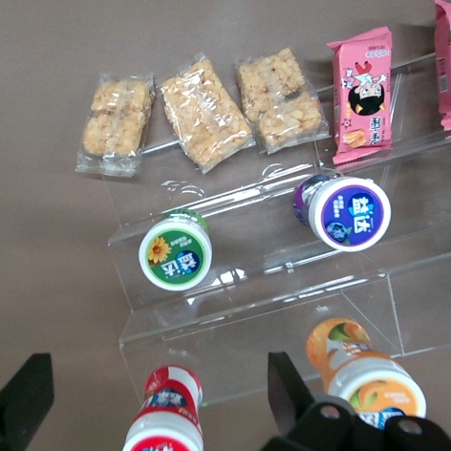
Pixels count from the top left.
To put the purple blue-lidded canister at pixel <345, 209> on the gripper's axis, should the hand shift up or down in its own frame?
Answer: It's up in the gripper's frame.
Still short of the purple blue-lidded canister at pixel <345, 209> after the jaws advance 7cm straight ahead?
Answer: yes
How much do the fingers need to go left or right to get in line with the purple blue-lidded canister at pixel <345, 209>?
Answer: 123mm to the right, more or less.
